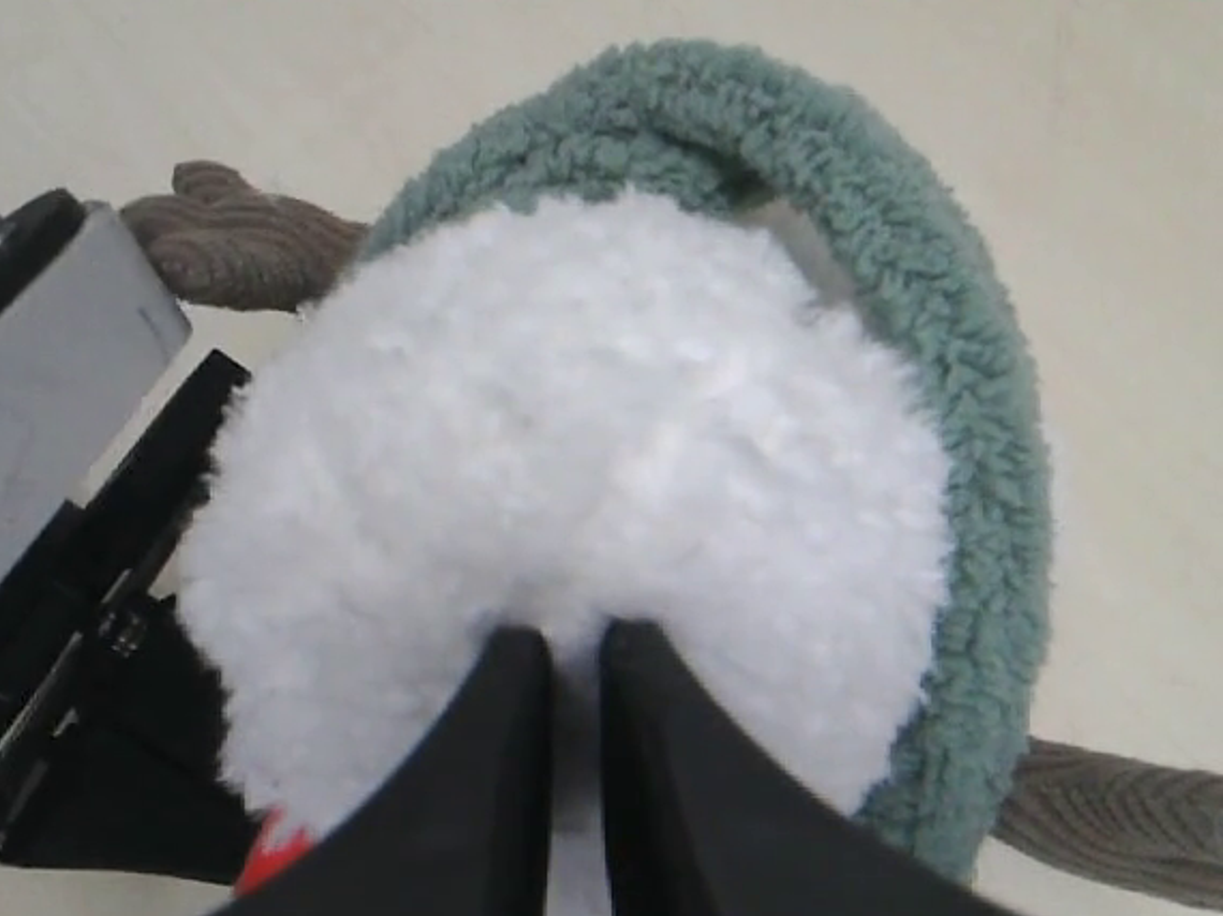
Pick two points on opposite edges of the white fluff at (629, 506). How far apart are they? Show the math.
Physical span: about 9.0 cm
Endpoints: (195, 525), (943, 494)
Span in pixels = sqrt((943 - 195)^2 + (525 - 494)^2) = 749 px
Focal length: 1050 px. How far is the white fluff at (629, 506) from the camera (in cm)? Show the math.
Distance = focal length * physical span / span in pixels = 1050 * 9.0 / 749 = 12.6 cm
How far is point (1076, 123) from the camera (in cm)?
30.4
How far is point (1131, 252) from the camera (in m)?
0.292
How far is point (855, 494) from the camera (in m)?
0.121
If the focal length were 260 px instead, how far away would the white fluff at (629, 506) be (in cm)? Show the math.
Distance = focal length * physical span / span in pixels = 260 * 9.0 / 749 = 3.1 cm
